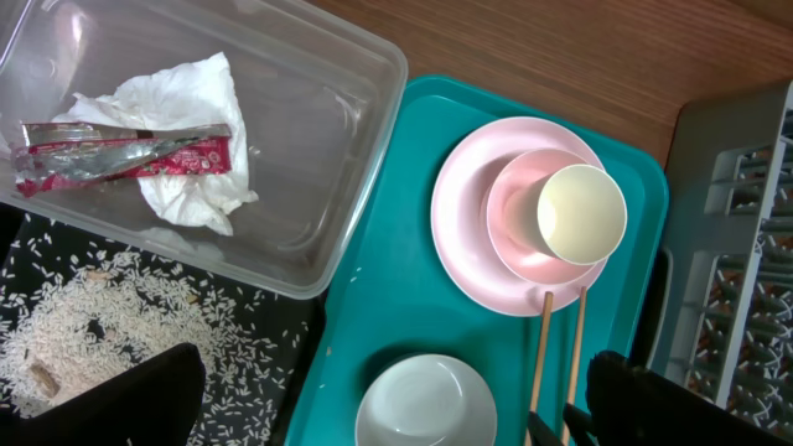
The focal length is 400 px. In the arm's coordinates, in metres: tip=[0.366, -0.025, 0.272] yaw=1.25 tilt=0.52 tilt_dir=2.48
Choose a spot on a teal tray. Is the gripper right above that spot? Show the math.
Teal tray: at (400, 311)
Spot straight below the gripper: (340, 270)
Error right in the picture ≈ 0.056 m
Error up in the picture ≈ -0.039 m
Picture right, in the arm's axes = (cos(yaw), sin(yaw)) = (cos(1.25), sin(1.25)) = (0.315, 0.949)
Picture up, in the arm's axes = (-sin(yaw), cos(yaw)) = (-0.949, 0.315)
Move = error right × picture right + error up × picture up = 0.056 × (0.315, 0.949) + (-0.039) × (-0.949, 0.315) = (0.055, 0.041) m
Target = tip + move = (0.366, -0.025) + (0.055, 0.041) = (0.421, 0.016) m
Length of the move = √(0.055² + 0.041²) = 0.069 m
Lined up (within 0.02 m)? 0.069 ≥ 0.02, so no
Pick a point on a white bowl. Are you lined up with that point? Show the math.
White bowl: at (428, 404)
Spot straight below the gripper: (340, 270)
Error right in the picture ≈ 0.082 m
Error up in the picture ≈ -0.126 m
Picture right, in the arm's axes = (cos(yaw), sin(yaw)) = (cos(1.25), sin(1.25)) = (0.315, 0.949)
Picture up, in the arm's axes = (-sin(yaw), cos(yaw)) = (-0.949, 0.315)
Move = error right × picture right + error up × picture up = 0.082 × (0.315, 0.949) + (-0.126) × (-0.949, 0.315) = (0.145, 0.038) m
Target = tip + move = (0.366, -0.025) + (0.145, 0.038) = (0.511, 0.013) m
Length of the move = √(0.145² + 0.038²) = 0.150 m
Lined up (within 0.02 m)? 0.150 ≥ 0.02, so no
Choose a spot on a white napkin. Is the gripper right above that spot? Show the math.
White napkin: at (182, 98)
Spot straight below the gripper: (340, 270)
Error right in the picture ≈ -0.128 m
Error up in the picture ≈ 0.140 m
Picture right, in the arm's axes = (cos(yaw), sin(yaw)) = (cos(1.25), sin(1.25)) = (0.315, 0.949)
Picture up, in the arm's axes = (-sin(yaw), cos(yaw)) = (-0.949, 0.315)
Move = error right × picture right + error up × picture up = -0.128 × (0.315, 0.949) + 0.140 × (-0.949, 0.315) = (-0.173, -0.077) m
Target = tip + move = (0.366, -0.025) + (-0.173, -0.077) = (0.193, -0.102) m
Length of the move = √((-0.173)² + (-0.077)²) = 0.189 m
Lined up (within 0.02 m)? 0.189 ≥ 0.02, so no
